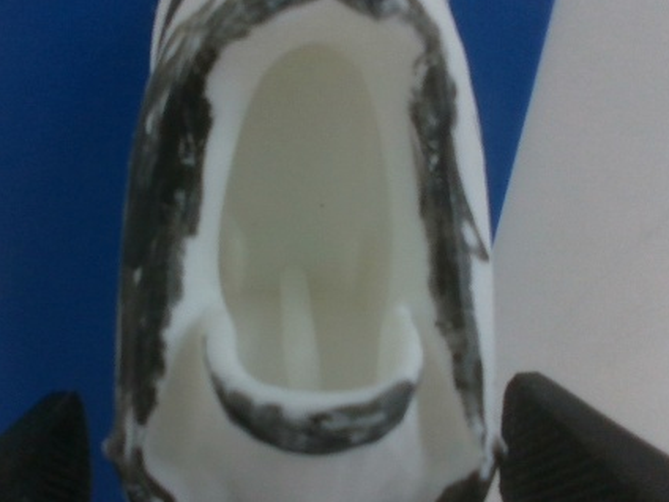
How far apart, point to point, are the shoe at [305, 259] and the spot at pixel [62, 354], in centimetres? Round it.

Around 7 cm, point to point.

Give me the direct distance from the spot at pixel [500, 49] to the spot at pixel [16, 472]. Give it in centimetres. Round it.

Best guess: 10 cm.

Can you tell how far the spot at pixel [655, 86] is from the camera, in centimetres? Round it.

I'd say 13 cm.

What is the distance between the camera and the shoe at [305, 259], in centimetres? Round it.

10 cm, roughly.

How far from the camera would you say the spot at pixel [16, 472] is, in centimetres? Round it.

Its depth is about 9 cm.

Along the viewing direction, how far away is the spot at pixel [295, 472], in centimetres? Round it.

8 cm from the camera.

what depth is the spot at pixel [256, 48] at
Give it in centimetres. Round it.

Roughly 9 cm from the viewpoint.

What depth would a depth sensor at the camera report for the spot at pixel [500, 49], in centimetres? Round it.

About 13 cm from the camera.

